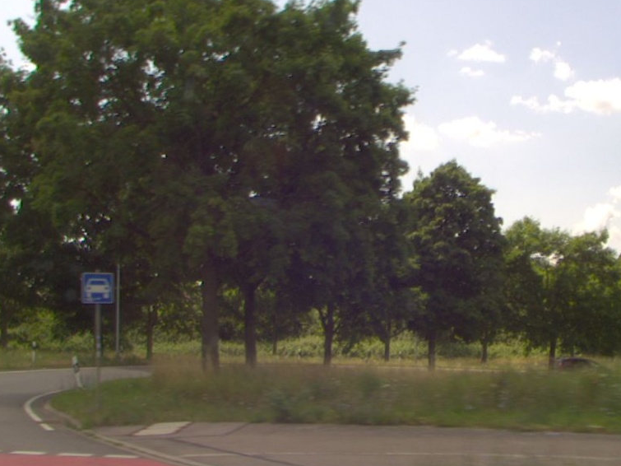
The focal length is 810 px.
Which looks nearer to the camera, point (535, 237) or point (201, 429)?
point (201, 429)

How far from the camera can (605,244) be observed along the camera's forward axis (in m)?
56.8

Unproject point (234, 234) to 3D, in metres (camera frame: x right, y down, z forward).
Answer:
(-2.18, 0.05, 23.77)

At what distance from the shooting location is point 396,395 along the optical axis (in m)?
14.1

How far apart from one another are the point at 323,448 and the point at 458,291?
43201 mm

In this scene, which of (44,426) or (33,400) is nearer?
(44,426)

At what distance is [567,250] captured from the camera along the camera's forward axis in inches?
2155

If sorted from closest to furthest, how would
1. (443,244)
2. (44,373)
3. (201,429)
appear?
1. (201,429)
2. (44,373)
3. (443,244)

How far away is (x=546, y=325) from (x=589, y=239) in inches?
272

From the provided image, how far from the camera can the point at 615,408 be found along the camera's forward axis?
39.5 feet

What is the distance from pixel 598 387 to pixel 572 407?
1467mm

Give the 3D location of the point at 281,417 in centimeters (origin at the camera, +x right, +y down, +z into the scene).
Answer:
(-52, 328, 1477)

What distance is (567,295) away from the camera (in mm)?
53479

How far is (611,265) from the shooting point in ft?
180

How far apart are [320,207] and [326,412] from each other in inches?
441

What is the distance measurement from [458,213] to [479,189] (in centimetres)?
256

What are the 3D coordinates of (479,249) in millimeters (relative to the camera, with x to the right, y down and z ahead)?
(10907, 1034, 51983)

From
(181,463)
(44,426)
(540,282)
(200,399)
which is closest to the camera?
(181,463)

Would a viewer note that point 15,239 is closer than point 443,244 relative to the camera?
Yes

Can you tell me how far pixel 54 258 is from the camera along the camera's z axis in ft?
160

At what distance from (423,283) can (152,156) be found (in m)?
32.7

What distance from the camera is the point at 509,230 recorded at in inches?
2250

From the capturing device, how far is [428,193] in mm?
52416
